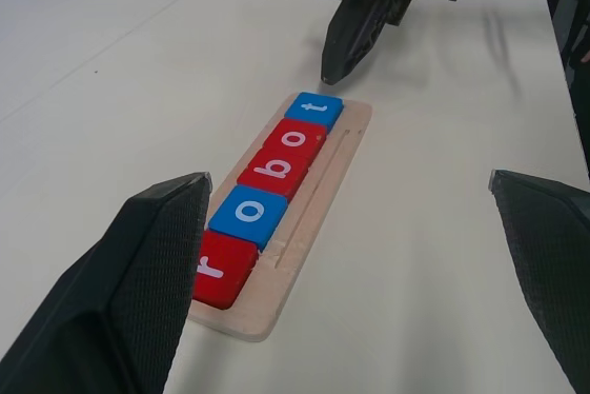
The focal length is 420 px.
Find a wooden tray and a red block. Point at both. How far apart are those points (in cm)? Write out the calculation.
Wooden tray: pixel (249, 320), depth ≈ 16.4 cm
Red block: pixel (228, 257), depth ≈ 18.0 cm
Difference across the image ≈ 2.4 cm
Depth difference = 18.0 − 16.4 = 1.6 cm
Straight-line distance = √(difference across the image² + depth difference²) = √(2.4² + 1.6²) = 2.9 cm
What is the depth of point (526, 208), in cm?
8.7
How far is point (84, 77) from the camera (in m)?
0.34
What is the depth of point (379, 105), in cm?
28.5
